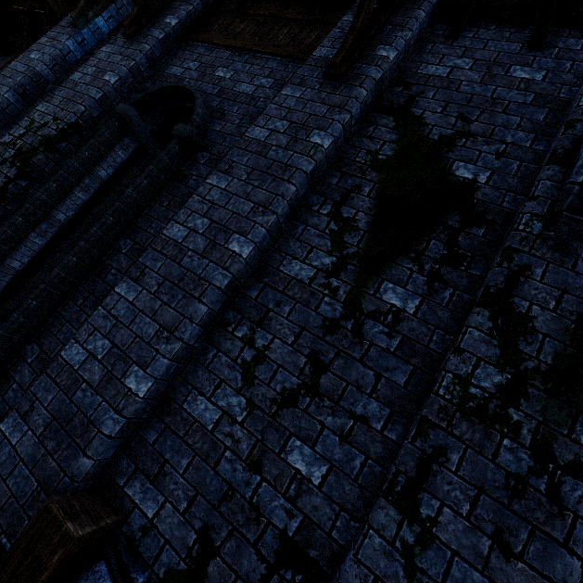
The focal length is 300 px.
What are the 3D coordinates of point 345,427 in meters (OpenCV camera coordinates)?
(0.42, 1.06, 2.31)

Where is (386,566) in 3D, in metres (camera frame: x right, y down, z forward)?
(0.55, 1.60, 1.72)

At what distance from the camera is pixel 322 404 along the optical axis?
2406 millimetres

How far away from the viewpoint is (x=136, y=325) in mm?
2719

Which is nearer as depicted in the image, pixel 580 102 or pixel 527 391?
pixel 527 391

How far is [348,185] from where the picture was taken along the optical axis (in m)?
3.23

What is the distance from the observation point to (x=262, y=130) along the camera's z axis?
3.43 m

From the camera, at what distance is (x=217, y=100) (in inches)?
169

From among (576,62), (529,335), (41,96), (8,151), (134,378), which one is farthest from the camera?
(41,96)

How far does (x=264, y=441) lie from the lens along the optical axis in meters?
2.38

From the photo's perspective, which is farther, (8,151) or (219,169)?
(8,151)

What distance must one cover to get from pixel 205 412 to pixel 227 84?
14.8ft

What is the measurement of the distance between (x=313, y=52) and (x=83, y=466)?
5.09 meters

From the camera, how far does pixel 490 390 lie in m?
1.96

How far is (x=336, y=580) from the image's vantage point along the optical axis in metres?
1.83

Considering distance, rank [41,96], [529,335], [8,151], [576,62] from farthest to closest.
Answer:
[41,96] → [8,151] → [576,62] → [529,335]

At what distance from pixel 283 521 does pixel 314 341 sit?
4.41ft

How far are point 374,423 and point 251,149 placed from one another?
3012 mm

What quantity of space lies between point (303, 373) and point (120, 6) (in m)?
8.04

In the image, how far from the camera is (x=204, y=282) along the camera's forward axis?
9.04 ft

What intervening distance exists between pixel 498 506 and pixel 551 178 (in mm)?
2500

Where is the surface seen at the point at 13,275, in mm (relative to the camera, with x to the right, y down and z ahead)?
(-3672, -206, 3903)

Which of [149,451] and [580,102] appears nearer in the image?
[149,451]
